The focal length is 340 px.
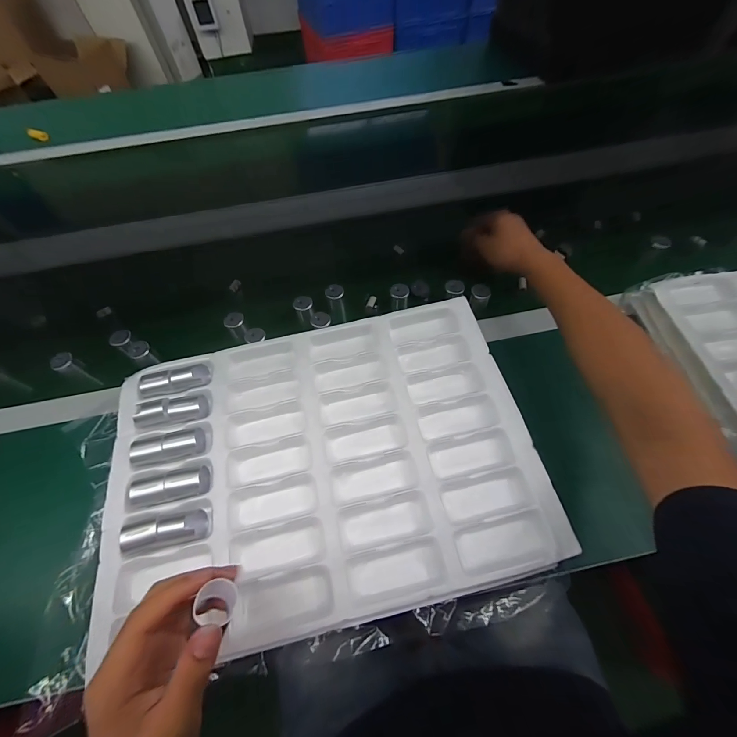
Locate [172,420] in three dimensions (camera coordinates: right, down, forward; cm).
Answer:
(-23.2, 6.2, 40.1)

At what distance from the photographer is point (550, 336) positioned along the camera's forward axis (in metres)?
0.515

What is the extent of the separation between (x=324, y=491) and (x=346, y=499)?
0.026m

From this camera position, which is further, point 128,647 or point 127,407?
point 127,407

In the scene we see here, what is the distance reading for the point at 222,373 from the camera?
1.417 ft

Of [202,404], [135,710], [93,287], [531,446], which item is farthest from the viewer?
[93,287]

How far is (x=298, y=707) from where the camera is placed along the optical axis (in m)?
0.416

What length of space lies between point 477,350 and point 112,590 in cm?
46.0

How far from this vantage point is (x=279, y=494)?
0.362 meters

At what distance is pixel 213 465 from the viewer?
374 mm

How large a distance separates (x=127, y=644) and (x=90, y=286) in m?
0.568

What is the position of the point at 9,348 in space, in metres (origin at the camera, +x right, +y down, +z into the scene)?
(-0.574, -0.033, 0.541)

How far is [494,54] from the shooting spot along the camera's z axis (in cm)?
103.0

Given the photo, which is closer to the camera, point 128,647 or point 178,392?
point 128,647

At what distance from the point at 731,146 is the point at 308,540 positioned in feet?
3.504

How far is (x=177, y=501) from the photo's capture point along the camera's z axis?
0.360 m

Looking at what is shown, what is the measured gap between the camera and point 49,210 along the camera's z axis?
1.083 m

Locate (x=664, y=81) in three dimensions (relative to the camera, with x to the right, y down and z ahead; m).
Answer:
(0.894, -0.866, 1.021)

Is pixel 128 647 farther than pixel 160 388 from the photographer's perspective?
No

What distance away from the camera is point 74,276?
1.847 ft

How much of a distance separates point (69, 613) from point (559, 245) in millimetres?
821

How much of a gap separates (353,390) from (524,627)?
14.36 inches

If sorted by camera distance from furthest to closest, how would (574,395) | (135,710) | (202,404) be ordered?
(574,395) > (202,404) > (135,710)
